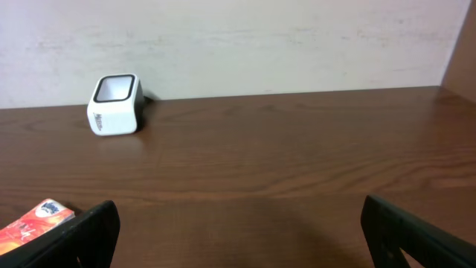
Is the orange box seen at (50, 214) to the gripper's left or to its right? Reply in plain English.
To reach the orange box seen at (50, 214), the hand has to go left.
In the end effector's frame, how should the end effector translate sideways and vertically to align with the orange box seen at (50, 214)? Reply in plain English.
The sideways and vertical offset from the gripper's axis to the orange box seen at (50, 214) is 21.3cm left and 12.7cm down.
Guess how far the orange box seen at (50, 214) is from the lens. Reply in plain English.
Measured from the camera, the orange box seen at (50, 214) is 27.3cm away.
